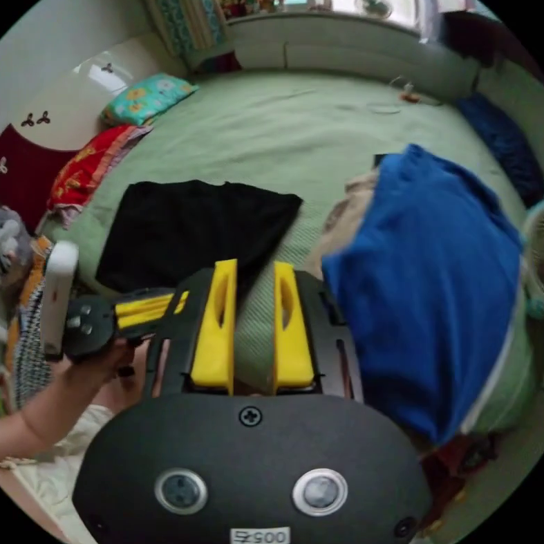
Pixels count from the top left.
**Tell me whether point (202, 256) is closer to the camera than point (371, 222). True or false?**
False.

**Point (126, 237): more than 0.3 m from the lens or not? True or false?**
True.

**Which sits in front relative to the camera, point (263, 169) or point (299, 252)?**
point (299, 252)

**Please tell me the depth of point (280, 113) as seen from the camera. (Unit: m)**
0.639

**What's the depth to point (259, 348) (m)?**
0.329

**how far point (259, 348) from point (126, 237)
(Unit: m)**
0.489

